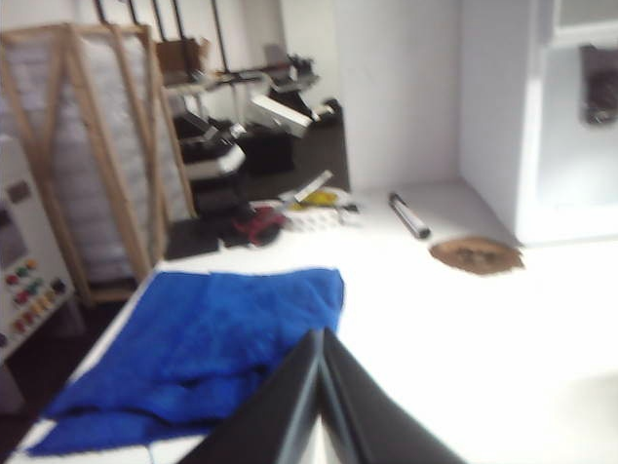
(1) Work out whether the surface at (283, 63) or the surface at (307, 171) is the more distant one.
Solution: the surface at (283, 63)
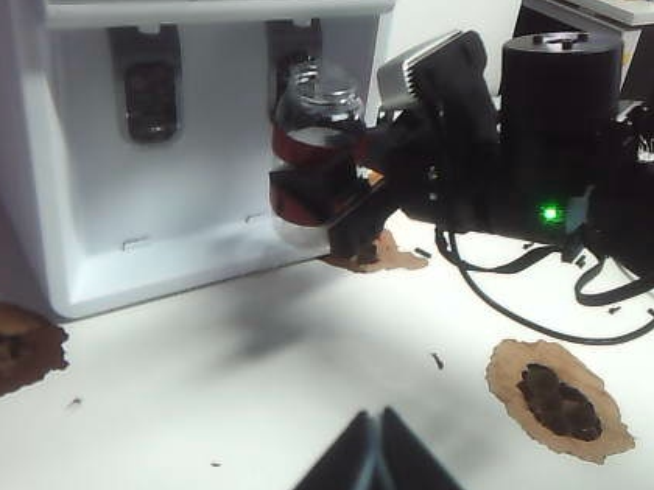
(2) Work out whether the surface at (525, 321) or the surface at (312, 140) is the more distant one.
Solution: the surface at (525, 321)
